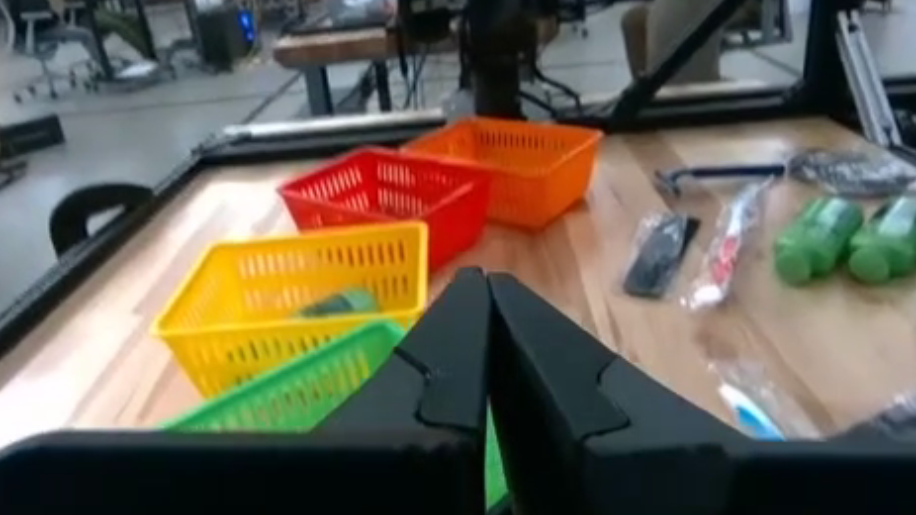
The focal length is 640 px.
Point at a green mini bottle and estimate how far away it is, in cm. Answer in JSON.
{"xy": [812, 242], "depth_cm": 46.1}
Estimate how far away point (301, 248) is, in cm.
50.5
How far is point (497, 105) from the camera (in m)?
0.750
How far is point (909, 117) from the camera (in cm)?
77.0
